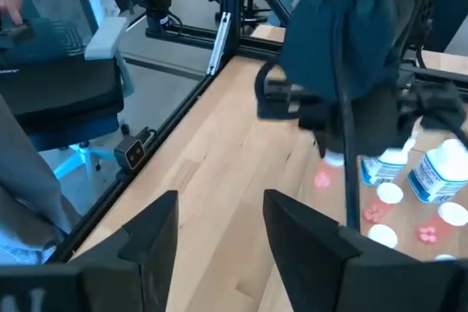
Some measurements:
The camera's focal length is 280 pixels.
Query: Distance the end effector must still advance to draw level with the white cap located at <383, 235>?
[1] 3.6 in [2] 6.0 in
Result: 2
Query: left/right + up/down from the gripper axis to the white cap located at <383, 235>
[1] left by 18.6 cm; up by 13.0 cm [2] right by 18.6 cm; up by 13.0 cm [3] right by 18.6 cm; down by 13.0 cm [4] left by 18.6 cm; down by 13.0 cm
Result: 3
